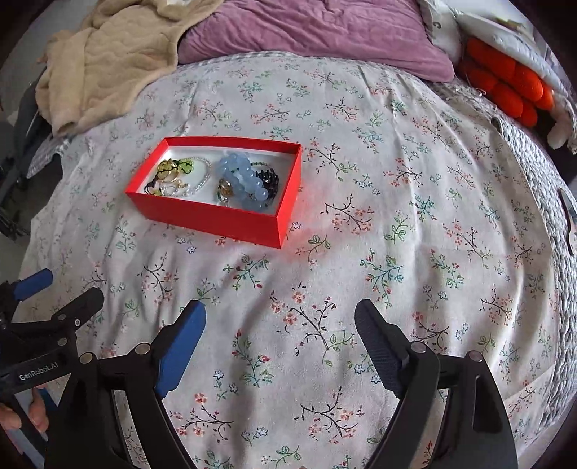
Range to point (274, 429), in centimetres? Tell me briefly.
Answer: About 13.6 cm.
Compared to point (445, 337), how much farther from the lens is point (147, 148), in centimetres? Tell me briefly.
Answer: Approximately 15.0 cm.
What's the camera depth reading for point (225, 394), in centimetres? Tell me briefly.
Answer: Depth: 16.0 cm.
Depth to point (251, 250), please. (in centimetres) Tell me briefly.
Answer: Somewhere near 22.1 cm.
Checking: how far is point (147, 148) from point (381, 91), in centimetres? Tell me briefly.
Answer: Straight line: 42.1 cm.
